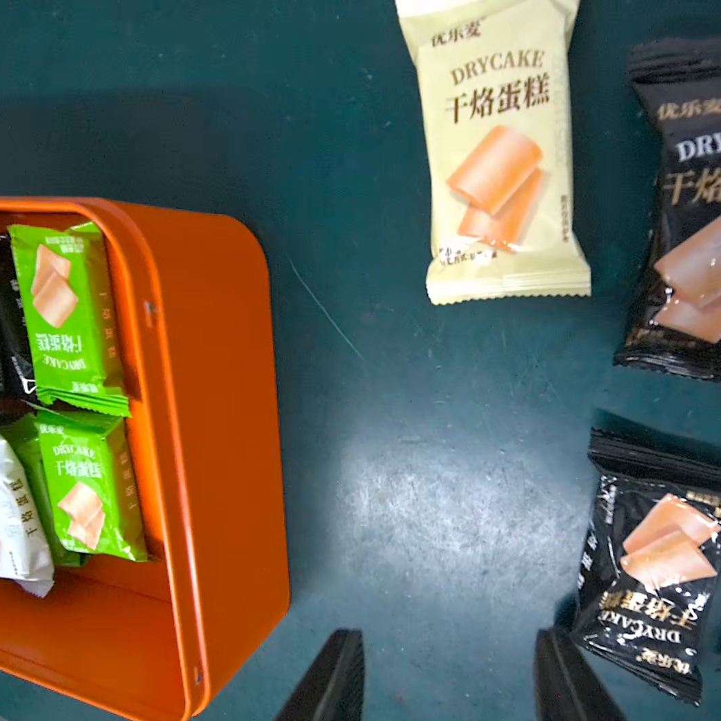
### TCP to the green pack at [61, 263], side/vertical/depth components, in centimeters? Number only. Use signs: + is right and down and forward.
(-15.6, -5.2, 12.9)

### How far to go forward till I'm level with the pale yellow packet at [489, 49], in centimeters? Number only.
10.3

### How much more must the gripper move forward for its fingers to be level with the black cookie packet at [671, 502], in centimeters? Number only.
5.8

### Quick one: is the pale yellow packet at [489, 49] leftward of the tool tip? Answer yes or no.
No

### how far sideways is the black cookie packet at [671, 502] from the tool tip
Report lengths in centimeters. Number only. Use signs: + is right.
7.3

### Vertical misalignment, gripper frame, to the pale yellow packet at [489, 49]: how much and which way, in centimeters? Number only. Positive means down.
-11.4

